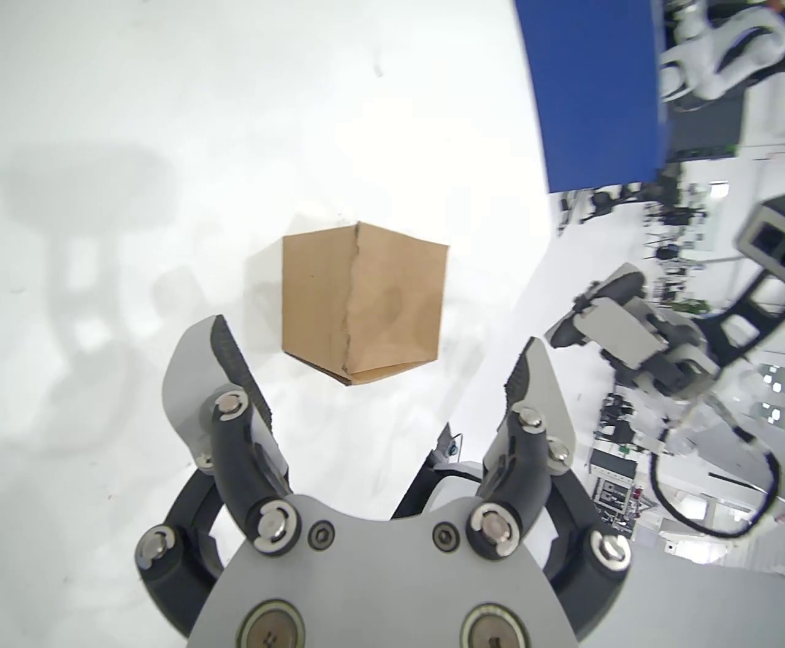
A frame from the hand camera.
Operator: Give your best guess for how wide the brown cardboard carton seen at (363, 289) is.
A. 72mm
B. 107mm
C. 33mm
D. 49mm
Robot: B.
